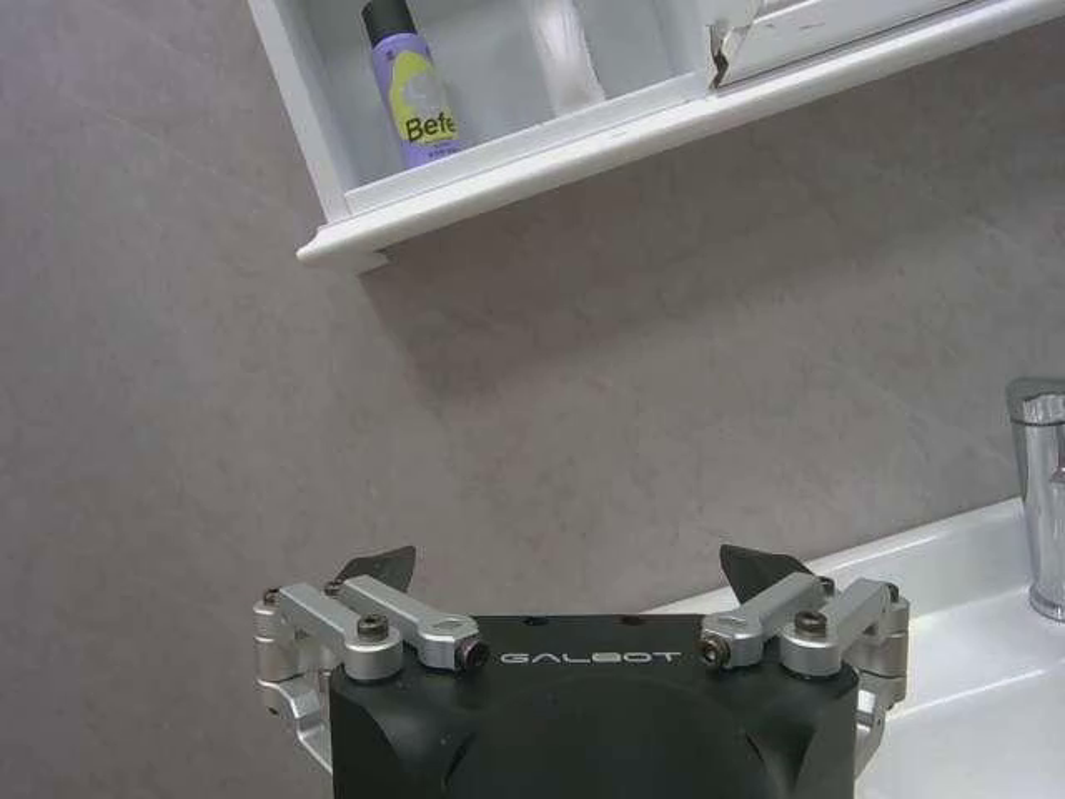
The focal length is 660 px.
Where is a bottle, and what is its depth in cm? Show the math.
Location: (405, 70)
Edge pixels: (379, 89), (434, 69)
Span in pixels = √((434 - 379)² + (89 - 69)²) = 59 px
Actual span ≈ 3.1 cm
Depth = focal length · actual span / span in pixels = 660 · 3.1 / 59 = 34.7 cm
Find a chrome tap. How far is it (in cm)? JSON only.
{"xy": [1034, 398], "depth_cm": 34.9}
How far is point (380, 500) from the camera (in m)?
0.425
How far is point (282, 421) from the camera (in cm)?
41.7
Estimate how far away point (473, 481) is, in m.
0.423
